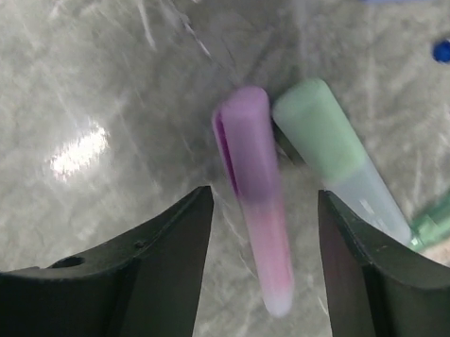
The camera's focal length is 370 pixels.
Query: Work out how far left or right the green highlighter at (333,151) is from the claw.
Result: Right by 27 millimetres.
Query: Work out how far left or right the pink highlighter at (254,197) is from the claw.
Result: Left by 4 millimetres.
Query: How far back from the lens is the pink highlighter at (254,197)?
Result: Around 145 millimetres.
